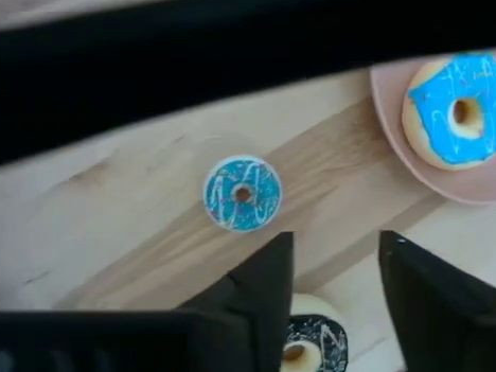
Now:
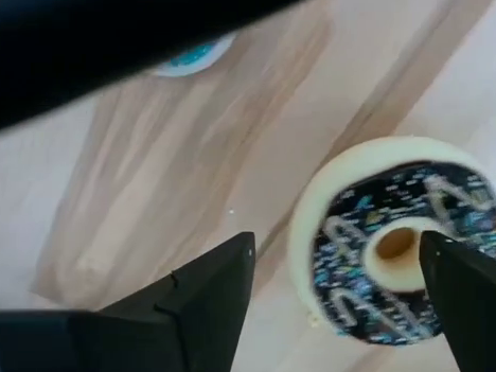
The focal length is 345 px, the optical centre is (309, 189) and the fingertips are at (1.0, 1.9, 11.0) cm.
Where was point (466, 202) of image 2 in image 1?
[335, 343]
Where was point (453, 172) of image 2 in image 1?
[334, 326]
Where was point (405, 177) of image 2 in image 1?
[313, 321]
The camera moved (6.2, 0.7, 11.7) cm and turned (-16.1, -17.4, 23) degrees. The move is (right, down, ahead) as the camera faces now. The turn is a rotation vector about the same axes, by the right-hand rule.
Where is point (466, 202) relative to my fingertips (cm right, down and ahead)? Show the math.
Match in image 1: (335, 343)
Lens distortion: small, but there's too little parallax to triangulate reliably
Depth by eye ≈ 11.8 cm
Right of the camera = (x - centre x) × depth / focal length = (466 - 309) × 11.8 / 345 = 5.4 cm
Down from the camera = (y - centre y) × depth / focal length = (202 - 189) × 11.8 / 345 = 0.4 cm
From the fingertips = (right, down, depth) - fingertips = (5.4, 0.4, 11.8) - (1.0, 1.9, 11.0) = (4.4, -1.5, 0.8) cm
Between the fingers? maybe
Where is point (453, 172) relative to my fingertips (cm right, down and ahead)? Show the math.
Match in image 1: (334, 326)
Lens distortion: small
Without the rotation = (334, 326) rotated by (16.1, 17.4, -23) degrees = (473, 189)
Parallax in x = 473 - 453 = 20 px
Pixels from centre = 473 - 309 = 164 px
Depth = (focal length × move right - pixels from centre × move ahead) / parallax = (345 × 6.2 - 164 × 11.7) / 20 = (2139 - 1918.8) / 20 = 220.2 / 20 = 11.0 cm
Right of the camera = (x - centre x) × depth / focal length = (453 - 309) × 11.0 / 345 = 4.6 cm
Down from the camera = (y - centre y) × depth / focal length = (172 - 189) × 11.0 / 345 = -0.5 cm
From the fingertips = (right, down, depth) - fingertips = (4.6, -0.5, 11.0) - (1.0, 1.9, 11.0) = (3.6, -2.4, 0.0) cm
Between the fingers? no
